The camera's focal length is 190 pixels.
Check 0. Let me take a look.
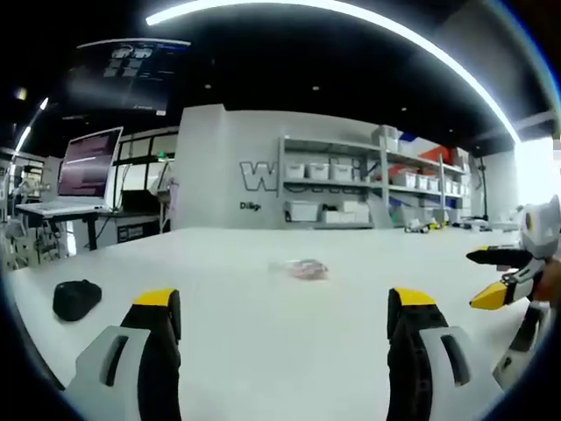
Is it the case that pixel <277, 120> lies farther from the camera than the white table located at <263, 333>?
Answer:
yes
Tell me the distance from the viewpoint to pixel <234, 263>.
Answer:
about 0.45 meters
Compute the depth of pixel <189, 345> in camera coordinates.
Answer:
about 0.13 meters
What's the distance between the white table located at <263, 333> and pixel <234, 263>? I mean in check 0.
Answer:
about 0.29 meters
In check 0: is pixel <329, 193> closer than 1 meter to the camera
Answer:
no
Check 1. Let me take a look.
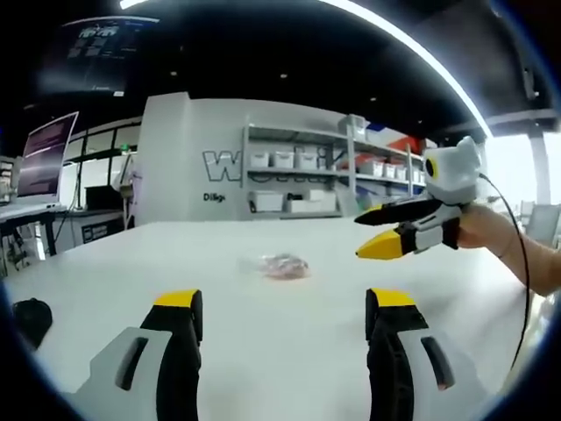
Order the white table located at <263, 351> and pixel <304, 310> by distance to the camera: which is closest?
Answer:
the white table located at <263, 351>
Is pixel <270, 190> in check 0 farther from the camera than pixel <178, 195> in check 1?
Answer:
yes
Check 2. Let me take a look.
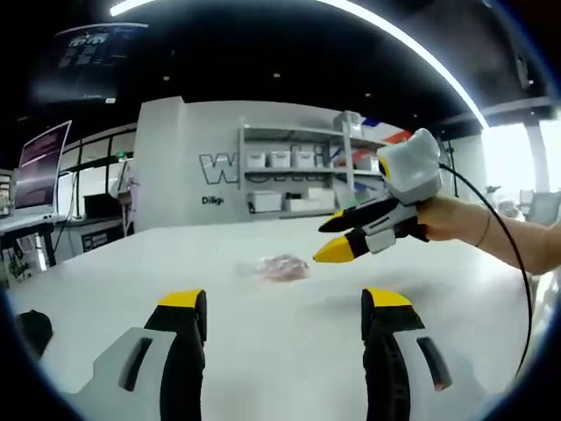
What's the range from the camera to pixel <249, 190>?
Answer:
about 3.05 meters
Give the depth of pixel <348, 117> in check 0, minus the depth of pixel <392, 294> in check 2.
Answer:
3.29 meters
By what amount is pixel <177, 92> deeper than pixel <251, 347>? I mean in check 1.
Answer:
about 2.18 meters
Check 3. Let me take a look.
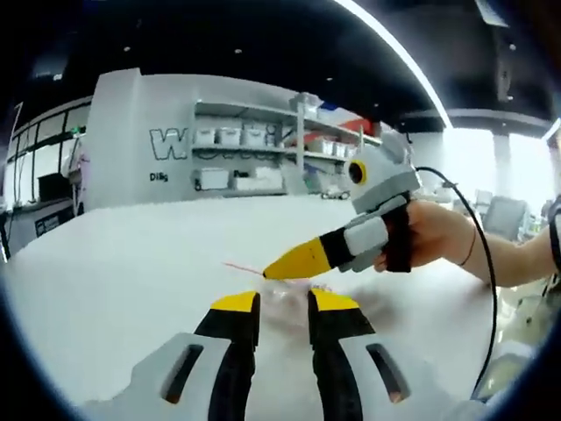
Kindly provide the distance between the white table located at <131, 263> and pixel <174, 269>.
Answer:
about 0.09 meters
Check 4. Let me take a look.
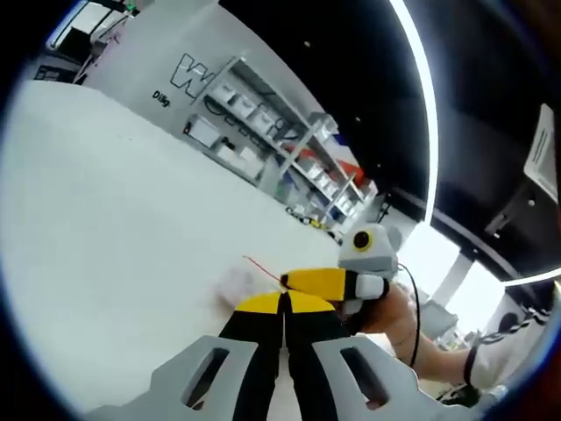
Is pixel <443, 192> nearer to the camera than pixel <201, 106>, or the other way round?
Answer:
pixel <201, 106>
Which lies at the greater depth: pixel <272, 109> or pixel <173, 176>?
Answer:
pixel <272, 109>
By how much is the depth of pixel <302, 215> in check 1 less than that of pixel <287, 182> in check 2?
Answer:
0.53 meters
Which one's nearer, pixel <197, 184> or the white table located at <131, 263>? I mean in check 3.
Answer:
the white table located at <131, 263>
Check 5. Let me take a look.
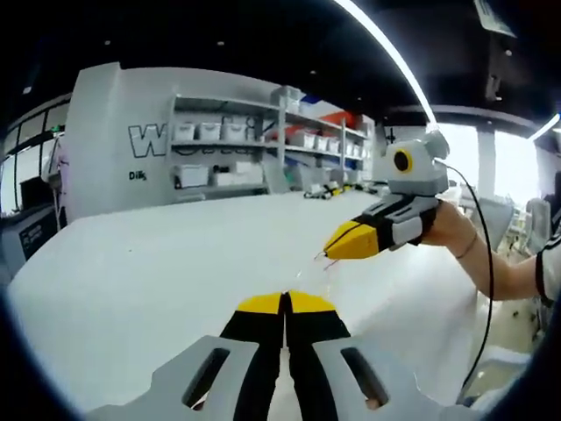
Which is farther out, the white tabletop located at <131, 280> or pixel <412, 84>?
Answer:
pixel <412, 84>
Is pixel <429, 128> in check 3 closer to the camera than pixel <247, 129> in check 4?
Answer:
no
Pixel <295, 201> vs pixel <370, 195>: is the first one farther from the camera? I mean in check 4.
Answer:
no
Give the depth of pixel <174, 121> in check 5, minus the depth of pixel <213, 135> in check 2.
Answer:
-0.61 meters
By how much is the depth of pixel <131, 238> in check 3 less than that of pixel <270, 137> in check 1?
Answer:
2.52 meters
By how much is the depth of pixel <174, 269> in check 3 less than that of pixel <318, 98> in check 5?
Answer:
3.51 meters
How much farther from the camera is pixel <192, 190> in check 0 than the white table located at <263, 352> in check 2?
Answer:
2.60 meters
